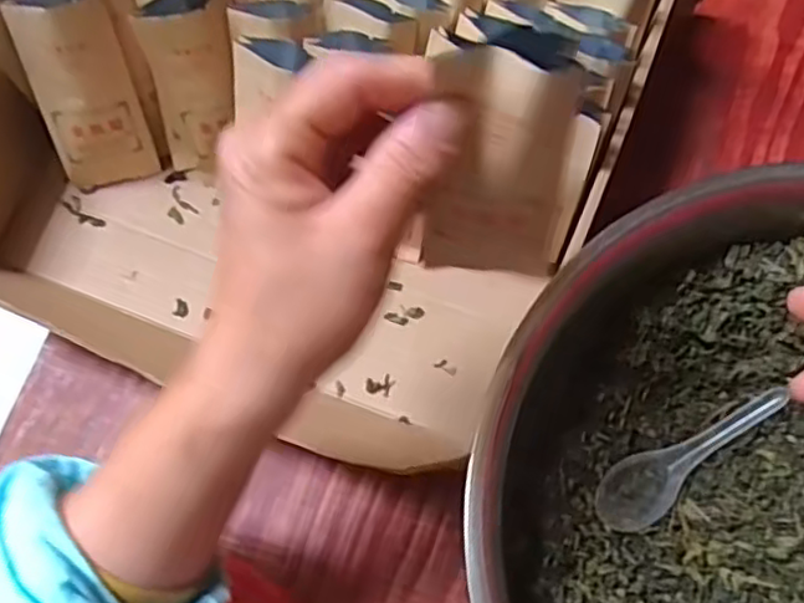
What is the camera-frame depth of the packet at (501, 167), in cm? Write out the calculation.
Opposite edges: (512, 28), (498, 270)
Physical size parallel to the image plane ≈ 8.6 cm
Apparent size = √((512 − 498)² + (270 − 28)²) = 242 px
Focal length ≈ 770 px
Distance = focal length × physical size / apparent size = 770 × 8.6 / 242 = 27.4 cm
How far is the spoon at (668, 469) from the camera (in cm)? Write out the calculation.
Opposite edges: (613, 531), (773, 387)
Physical size parallel to the image plane ≈ 11.1 cm
Apparent size = √((773 − 613)² + (531 − 387)²) = 215 px
Distance = focal length × physical size / apparent size = 770 × 11.1 / 215 = 39.8 cm
